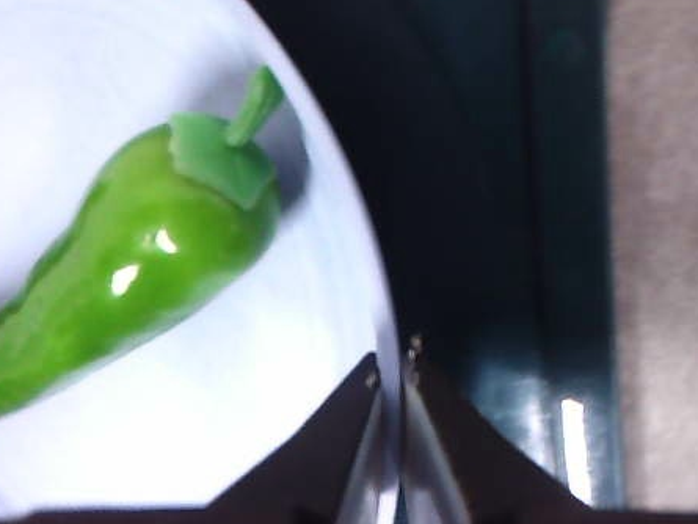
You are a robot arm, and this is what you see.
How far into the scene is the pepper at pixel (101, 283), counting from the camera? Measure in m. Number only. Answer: 0.139
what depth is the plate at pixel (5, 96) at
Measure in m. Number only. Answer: 0.167
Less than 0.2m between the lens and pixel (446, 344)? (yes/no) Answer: yes
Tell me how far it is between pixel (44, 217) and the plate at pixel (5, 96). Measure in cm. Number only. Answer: 2.9
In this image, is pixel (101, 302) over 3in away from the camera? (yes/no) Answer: yes
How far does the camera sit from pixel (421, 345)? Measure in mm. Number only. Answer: 145
